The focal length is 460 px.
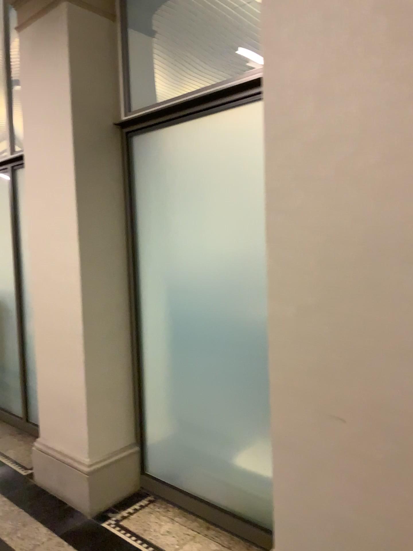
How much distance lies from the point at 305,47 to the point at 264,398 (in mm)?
1481

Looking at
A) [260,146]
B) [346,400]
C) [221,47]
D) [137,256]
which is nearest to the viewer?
[346,400]

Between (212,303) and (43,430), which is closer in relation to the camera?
(212,303)

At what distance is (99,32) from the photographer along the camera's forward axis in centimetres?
259

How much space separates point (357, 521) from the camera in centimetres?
151

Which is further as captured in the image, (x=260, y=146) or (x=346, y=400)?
(x=260, y=146)

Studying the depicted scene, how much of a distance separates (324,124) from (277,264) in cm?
50

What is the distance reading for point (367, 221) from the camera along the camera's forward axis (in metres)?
1.42

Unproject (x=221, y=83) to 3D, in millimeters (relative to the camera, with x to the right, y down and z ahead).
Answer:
(76, -879, 2172)

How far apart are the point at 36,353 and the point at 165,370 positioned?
830 millimetres

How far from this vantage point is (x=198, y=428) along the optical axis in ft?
8.08

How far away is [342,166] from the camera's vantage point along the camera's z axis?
1465mm

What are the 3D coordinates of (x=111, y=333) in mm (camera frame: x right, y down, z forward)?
(-555, 380, 2713)

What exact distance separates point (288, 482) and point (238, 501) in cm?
79

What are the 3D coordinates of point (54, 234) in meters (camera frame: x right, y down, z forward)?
(-0.87, -0.20, 2.62)

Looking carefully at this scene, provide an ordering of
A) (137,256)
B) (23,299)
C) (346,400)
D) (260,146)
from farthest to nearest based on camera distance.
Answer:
1. (23,299)
2. (137,256)
3. (260,146)
4. (346,400)

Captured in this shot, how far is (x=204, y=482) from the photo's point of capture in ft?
8.08

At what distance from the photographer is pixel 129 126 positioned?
2650 mm

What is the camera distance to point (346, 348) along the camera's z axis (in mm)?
1500

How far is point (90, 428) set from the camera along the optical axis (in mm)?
2562

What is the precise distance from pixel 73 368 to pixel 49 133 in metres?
1.33

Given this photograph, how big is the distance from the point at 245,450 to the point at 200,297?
789 millimetres

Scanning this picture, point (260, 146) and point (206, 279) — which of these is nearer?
point (260, 146)
